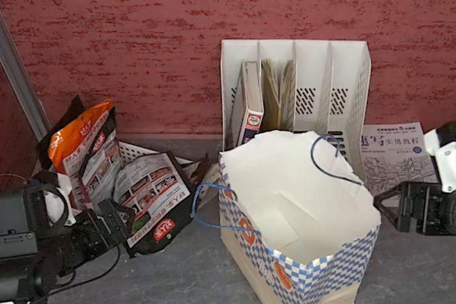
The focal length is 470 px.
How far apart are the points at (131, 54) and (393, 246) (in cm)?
73.5
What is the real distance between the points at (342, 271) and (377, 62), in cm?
54.4
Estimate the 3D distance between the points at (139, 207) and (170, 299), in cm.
19.6
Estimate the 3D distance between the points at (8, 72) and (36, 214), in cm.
64.8
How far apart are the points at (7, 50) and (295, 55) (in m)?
0.641
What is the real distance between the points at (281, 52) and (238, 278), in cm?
51.1
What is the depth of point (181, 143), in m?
1.228
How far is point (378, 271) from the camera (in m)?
0.992
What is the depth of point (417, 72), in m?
1.124
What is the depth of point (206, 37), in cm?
104.8
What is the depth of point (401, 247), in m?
1.039
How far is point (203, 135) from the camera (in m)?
1.265
